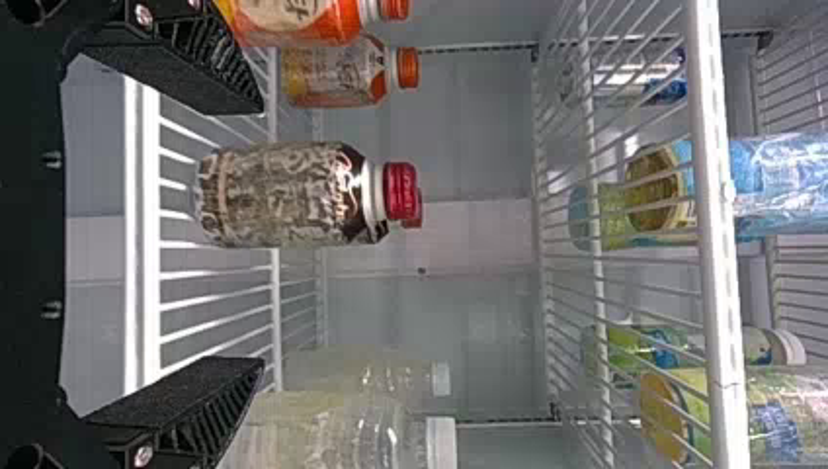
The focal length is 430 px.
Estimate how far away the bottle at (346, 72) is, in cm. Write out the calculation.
Actual size ≈ 12.9 cm
Opposite edges: (282, 82), (419, 62)
Size in the image = √((419 - 282)² + (82 - 62)²) = 138 px
Depth = focal length · actual size / size in the image = 430 · 12.9 / 138 = 40.2 cm
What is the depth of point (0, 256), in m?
0.07
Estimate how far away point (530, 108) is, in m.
0.54
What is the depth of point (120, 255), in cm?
55.3
